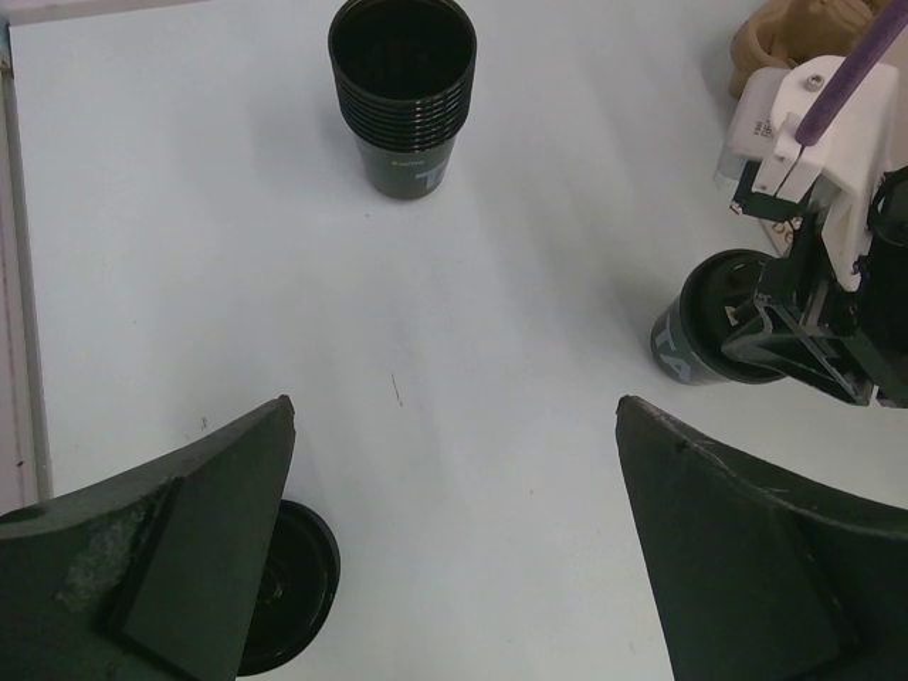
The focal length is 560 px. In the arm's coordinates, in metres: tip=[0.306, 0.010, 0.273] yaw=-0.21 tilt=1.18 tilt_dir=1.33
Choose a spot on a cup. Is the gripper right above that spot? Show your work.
Cup: at (402, 53)
Going straight down, the gripper lands at: (433, 476)
Gap right in the image: about -0.027 m
Gap up in the image: about 0.269 m
Image right, in the arm's axes = (cos(yaw), sin(yaw)) = (cos(-0.21), sin(-0.21)) = (0.978, -0.208)
Image up, in the arm's axes = (-sin(yaw), cos(yaw)) = (0.208, 0.978)
Move = gap right * image right + gap up * image up = -0.027 * (0.978, -0.208) + 0.269 * (0.208, 0.978) = (0.030, 0.269) m
Target = tip + move = (0.306, 0.010) + (0.030, 0.269) = (0.336, 0.279) m
Distance to move = sqrt(0.030^2 + 0.269^2) = 0.271 m
Lined up (within 0.02 m)? 0.271 >= 0.02, so no
